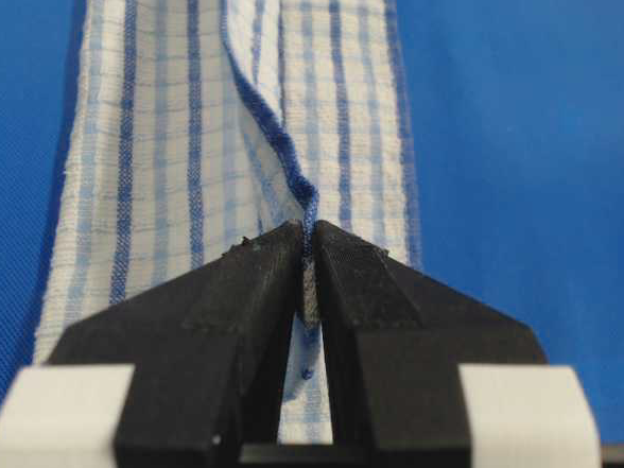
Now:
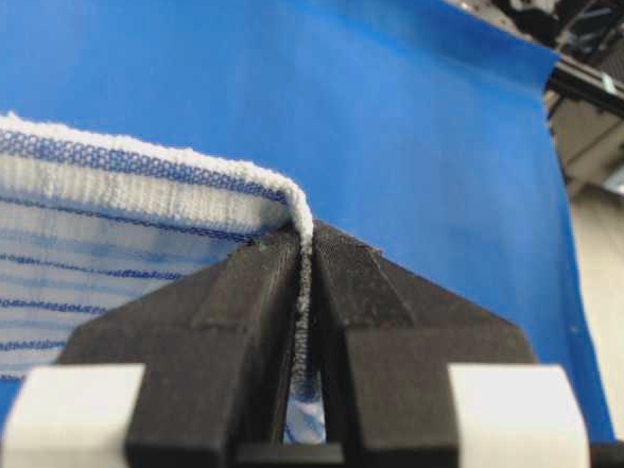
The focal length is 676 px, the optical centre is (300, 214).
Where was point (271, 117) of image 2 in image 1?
out of view
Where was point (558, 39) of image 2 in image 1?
out of view
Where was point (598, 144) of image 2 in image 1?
out of view
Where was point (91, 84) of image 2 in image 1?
out of view
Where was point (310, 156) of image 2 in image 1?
out of view
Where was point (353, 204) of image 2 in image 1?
out of view
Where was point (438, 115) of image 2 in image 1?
out of view
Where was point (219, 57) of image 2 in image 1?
out of view
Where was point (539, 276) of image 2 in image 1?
out of view
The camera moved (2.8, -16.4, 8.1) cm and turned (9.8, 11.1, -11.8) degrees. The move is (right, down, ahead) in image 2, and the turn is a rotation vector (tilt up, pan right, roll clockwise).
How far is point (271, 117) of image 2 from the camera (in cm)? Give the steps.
In image 1: out of view, so can't triangulate
Depth by eye ≈ 40.5 cm
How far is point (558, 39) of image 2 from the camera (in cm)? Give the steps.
In image 1: out of view, so can't triangulate
Depth by eye ≈ 63.4 cm
